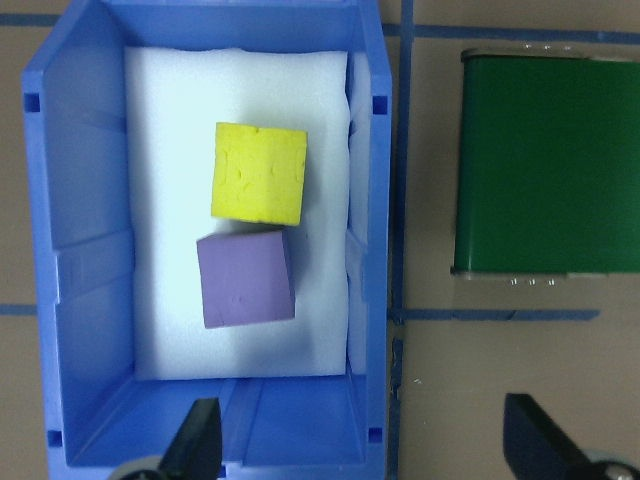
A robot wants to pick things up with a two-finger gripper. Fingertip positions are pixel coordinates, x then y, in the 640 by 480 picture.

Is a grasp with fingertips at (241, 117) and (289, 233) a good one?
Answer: No

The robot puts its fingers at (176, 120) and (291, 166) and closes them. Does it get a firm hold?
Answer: No

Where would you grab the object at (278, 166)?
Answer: [[206, 170], [319, 181]]

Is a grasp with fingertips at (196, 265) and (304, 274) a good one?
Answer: Yes

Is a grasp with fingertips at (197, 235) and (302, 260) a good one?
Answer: Yes

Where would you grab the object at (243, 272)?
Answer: [[195, 279], [305, 266]]

